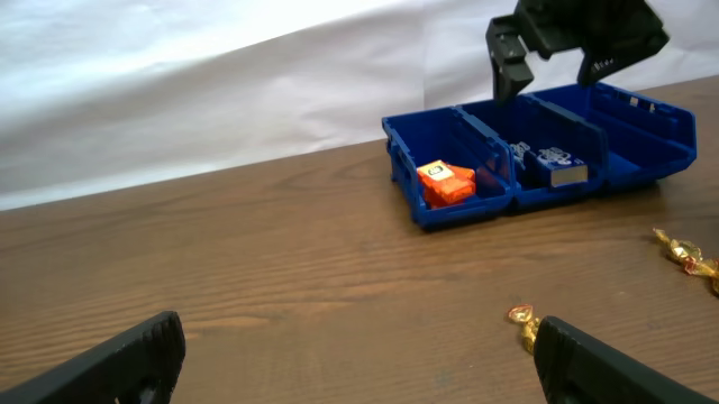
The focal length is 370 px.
distance from camera to the gold candy at pixel [682, 251]:
12 inches
sideways move to the gold candy at pixel [682, 251]:
Right: 11 inches
